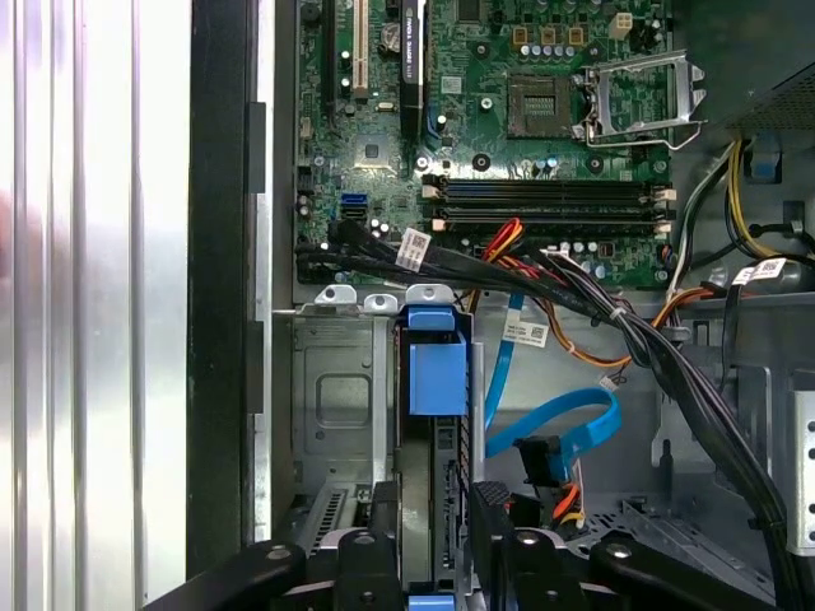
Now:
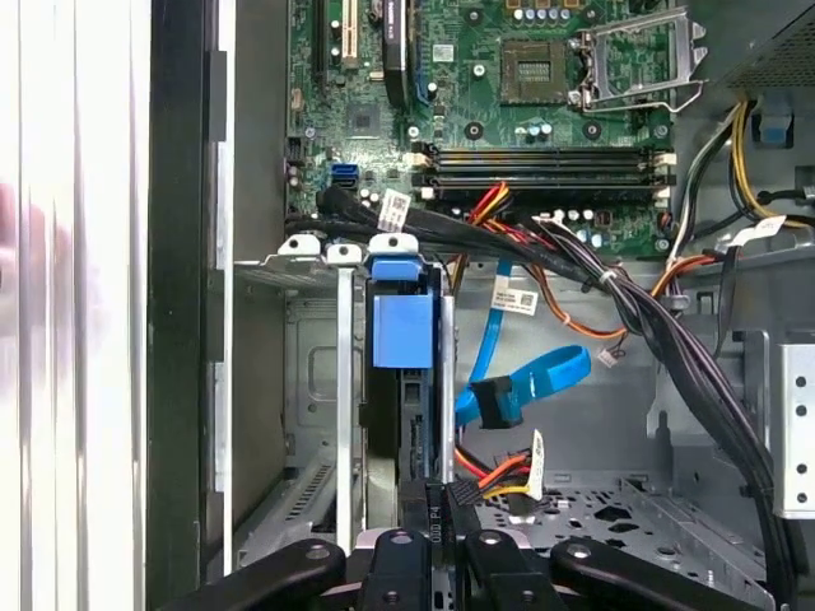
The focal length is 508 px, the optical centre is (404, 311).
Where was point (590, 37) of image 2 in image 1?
[593, 74]
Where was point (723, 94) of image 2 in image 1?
[720, 133]
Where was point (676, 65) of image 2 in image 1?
[675, 104]
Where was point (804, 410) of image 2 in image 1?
[813, 453]
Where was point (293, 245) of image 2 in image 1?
[329, 294]
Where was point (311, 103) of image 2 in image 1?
[320, 132]
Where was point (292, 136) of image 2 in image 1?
[301, 165]
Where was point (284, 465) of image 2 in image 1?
[294, 493]
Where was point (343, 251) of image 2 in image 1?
[379, 301]
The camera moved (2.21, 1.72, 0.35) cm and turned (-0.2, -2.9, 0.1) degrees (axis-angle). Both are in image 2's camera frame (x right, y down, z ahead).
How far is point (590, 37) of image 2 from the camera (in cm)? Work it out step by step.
Match in image 1: (593, 74)
Lens distortion: small
Corrected for the turn = (593, 74) rotated by (0.2, 2.9, -0.1) degrees = (623, 67)
Parallax in x = 623 - 590 = 33 px
Pixels from centre = 623 - 404 = 219 px
Depth = (focal length × move right - pixels from centre × move ahead) / parallax = (508 × 2.21 - 219 × 0.35) / 33 = (1122.68 - 76.65) / 33 = 1046.03 / 33 = 31.7 cm
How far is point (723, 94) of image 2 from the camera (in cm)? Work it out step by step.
Match in image 1: (720, 133)
Lens distortion: small
Corrected for the turn = (720, 133) rotated by (0.2, 2.9, -0.1) degrees = (757, 124)
Parallax in x = 757 - 723 = 34 px
Pixels from centre = 757 - 404 = 353 px
Depth = (focal length × move right - pixels from centre × move ahead) / parallax = (508 × 2.21 - 353 × 0.35) / 34 = (1122.68 - 123.55) / 34 = 999.13 / 34 = 29.4 cm
